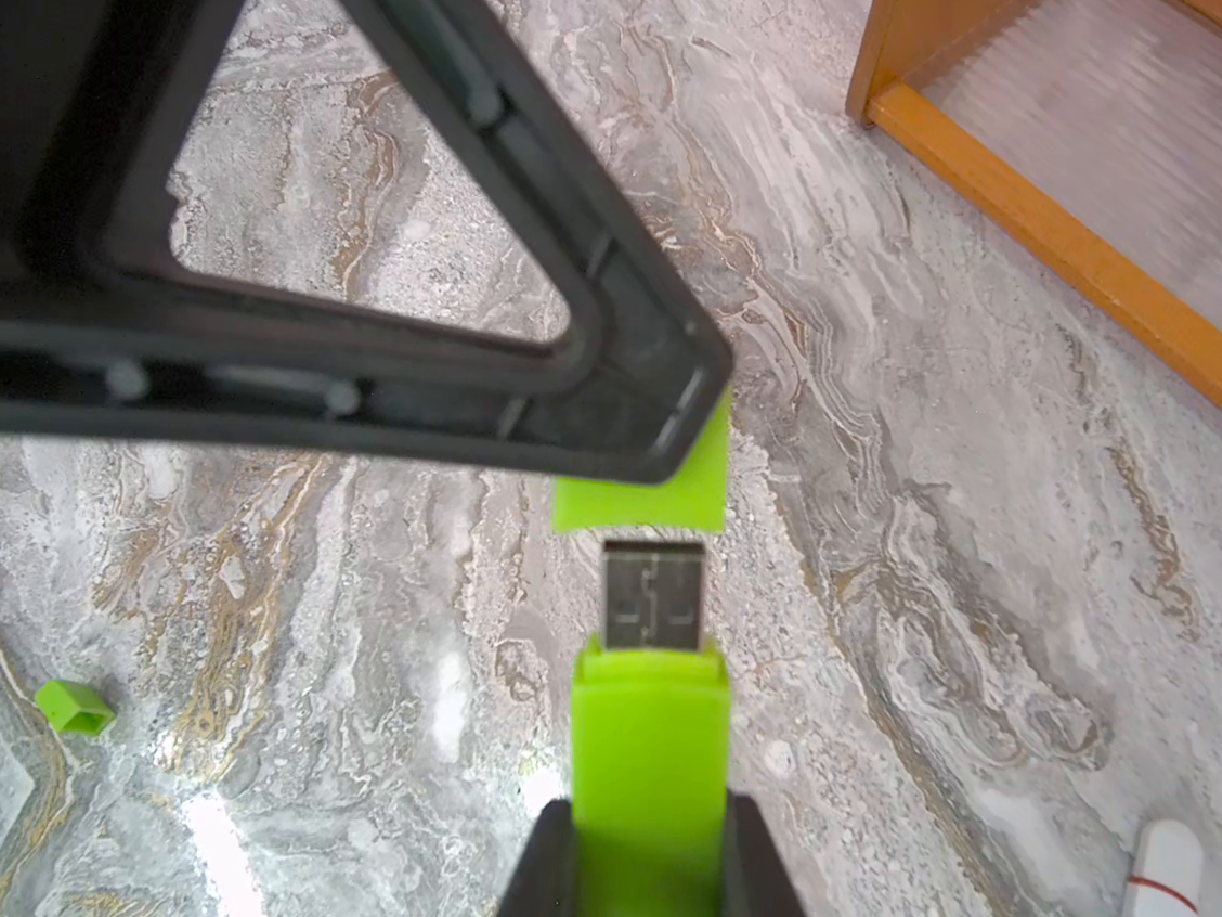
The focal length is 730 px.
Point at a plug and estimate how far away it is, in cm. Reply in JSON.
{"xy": [653, 592], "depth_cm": 8.6}
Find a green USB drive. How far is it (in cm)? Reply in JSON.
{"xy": [649, 733], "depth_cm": 8.6}
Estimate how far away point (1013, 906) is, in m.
0.23
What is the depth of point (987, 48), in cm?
37.3
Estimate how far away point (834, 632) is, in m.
0.26
